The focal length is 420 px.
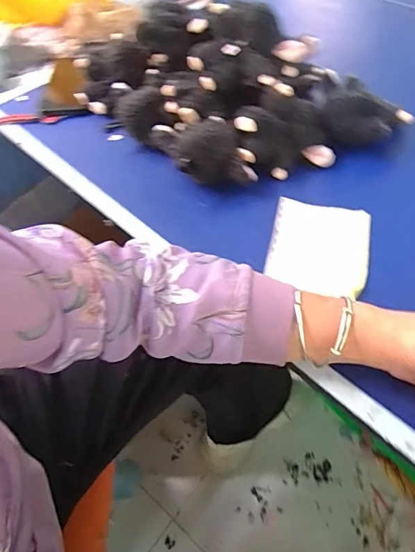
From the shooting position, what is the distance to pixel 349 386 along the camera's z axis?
1.226 feet

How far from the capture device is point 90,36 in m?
0.759

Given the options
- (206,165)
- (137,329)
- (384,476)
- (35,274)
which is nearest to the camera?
(35,274)

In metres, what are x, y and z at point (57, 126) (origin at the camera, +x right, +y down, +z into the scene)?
(-0.226, -0.227, 0.622)

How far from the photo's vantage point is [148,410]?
0.539 metres

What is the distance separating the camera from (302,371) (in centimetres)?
38.1

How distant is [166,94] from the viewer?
54.0 cm

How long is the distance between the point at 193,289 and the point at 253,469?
612 mm

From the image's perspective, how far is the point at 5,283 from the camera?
0.260m

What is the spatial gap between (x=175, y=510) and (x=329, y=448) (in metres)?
0.307

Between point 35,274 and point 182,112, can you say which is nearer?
point 35,274

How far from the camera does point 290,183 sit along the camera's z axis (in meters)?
0.520

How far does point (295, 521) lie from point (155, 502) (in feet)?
0.834

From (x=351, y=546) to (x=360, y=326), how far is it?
61.3cm

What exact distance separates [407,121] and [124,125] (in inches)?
14.66

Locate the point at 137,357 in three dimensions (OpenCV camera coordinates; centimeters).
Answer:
(-7.8, 9.1, 50.0)

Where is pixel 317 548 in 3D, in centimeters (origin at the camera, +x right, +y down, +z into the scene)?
(19.1, 46.0, 77.1)

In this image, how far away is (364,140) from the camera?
1.685ft

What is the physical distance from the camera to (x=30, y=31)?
75.0cm

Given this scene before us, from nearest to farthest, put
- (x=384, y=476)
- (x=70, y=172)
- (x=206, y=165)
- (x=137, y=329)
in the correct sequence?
(x=137, y=329)
(x=206, y=165)
(x=70, y=172)
(x=384, y=476)

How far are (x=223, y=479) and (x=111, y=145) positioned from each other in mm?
641

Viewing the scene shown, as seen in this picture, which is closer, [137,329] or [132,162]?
[137,329]

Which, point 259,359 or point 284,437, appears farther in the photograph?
point 284,437
